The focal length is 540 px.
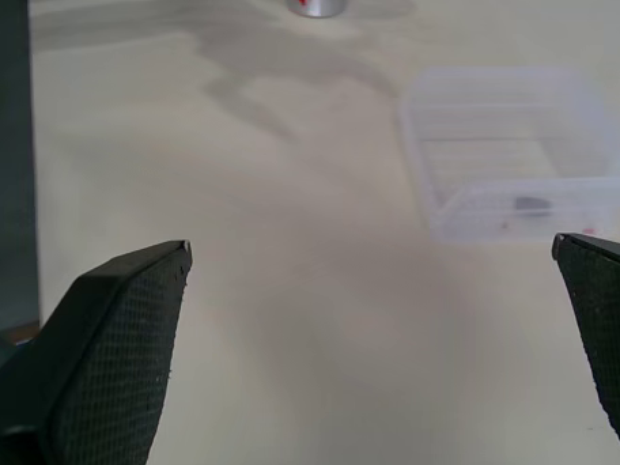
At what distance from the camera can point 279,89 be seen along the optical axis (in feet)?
1.19

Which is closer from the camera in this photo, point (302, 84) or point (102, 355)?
point (102, 355)

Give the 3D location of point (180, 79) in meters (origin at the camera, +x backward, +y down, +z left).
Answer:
(-0.370, -0.107, 0.090)

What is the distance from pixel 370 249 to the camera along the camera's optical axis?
0.27m

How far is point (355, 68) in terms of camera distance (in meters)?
0.38

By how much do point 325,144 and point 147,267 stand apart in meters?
0.25

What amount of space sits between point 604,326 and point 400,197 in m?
0.20

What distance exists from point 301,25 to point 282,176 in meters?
0.18

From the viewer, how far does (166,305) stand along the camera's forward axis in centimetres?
9.2

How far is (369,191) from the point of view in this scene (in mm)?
293

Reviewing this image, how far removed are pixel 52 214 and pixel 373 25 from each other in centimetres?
27.8

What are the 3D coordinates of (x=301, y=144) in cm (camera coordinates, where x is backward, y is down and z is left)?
(-32.2, -5.3, 0.6)

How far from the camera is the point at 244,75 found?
14.71 inches

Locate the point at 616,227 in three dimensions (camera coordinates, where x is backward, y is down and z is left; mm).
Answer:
(-272, -2, -161)

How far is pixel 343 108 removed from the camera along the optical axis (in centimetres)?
34.6

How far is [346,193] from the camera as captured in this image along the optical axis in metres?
0.29

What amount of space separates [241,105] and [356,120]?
0.08 meters

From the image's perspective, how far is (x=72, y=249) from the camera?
27.0 cm

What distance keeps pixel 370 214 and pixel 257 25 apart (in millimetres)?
220
